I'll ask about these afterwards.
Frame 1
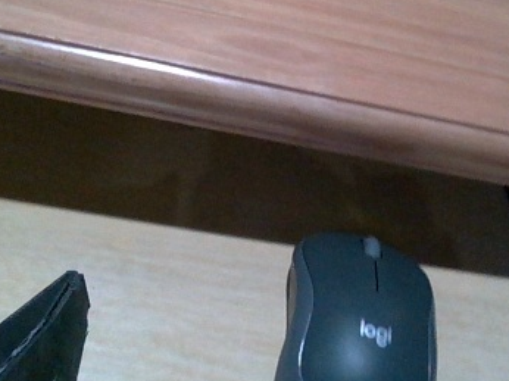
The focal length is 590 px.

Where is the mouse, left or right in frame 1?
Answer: Right.
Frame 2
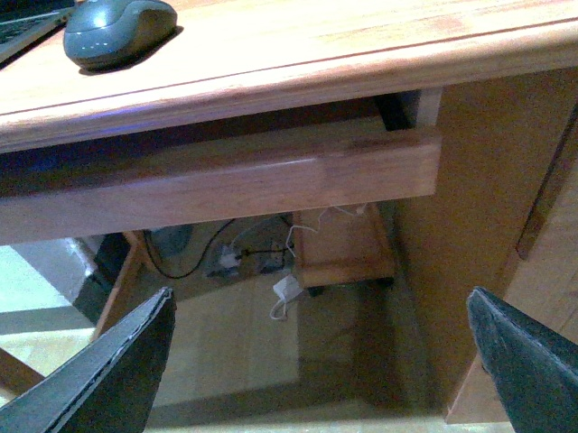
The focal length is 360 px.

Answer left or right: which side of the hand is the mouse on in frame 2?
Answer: Left.
